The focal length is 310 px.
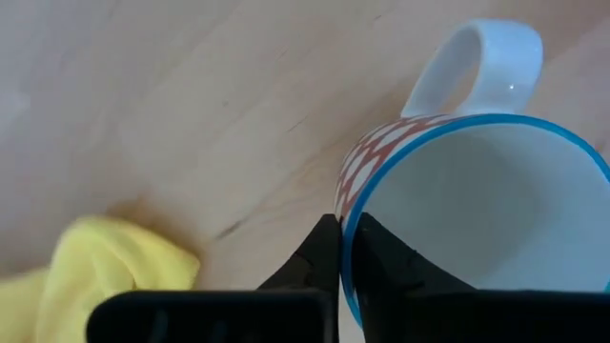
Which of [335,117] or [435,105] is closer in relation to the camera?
[435,105]

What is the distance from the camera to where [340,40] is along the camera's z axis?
0.579 ft

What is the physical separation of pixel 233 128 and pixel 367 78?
0.085m

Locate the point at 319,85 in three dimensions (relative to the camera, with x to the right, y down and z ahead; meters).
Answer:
(0.007, -0.053, 0.182)

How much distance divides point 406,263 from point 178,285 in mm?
172

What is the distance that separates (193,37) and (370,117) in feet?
0.376

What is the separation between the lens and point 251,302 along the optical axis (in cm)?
3.5

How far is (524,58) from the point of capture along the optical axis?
101 millimetres

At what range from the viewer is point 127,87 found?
18.8 centimetres

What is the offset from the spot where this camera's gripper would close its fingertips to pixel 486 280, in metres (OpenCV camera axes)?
(0.062, 0.024, 0.014)

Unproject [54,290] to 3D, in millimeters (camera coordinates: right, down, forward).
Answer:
(-168, 77, 203)

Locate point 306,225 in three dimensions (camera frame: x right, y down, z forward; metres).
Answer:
(-0.001, 0.033, 0.201)

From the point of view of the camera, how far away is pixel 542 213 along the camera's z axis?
111 mm

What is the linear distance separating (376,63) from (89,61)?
173 millimetres

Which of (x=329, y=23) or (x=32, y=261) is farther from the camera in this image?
(x=32, y=261)

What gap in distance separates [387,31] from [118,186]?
0.635ft

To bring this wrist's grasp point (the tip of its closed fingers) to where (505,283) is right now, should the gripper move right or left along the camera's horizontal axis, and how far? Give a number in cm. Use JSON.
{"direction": "right", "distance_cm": 6.6}

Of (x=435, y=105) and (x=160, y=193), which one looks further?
(x=160, y=193)

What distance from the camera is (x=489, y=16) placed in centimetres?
17.0

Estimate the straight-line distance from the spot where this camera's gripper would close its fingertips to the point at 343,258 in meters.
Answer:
0.025

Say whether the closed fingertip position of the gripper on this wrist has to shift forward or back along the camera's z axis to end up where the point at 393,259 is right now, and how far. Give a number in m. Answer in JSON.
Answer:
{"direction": "back", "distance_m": 0.040}

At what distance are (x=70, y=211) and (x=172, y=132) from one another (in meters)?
0.094

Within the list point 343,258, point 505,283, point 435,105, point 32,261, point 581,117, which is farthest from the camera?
point 32,261

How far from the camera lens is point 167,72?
0.185m

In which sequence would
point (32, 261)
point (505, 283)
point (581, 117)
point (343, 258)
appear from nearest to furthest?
point (343, 258) → point (505, 283) → point (581, 117) → point (32, 261)

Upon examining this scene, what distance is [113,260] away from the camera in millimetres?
188

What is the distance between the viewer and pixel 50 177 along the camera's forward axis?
20.3 centimetres
